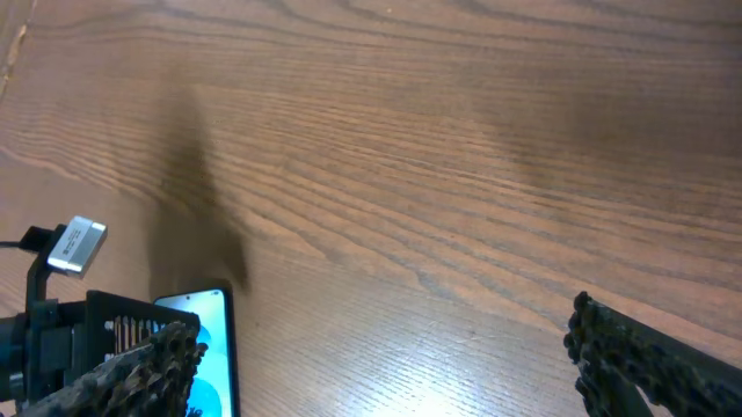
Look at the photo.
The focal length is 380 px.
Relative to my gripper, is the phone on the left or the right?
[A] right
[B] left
[B]

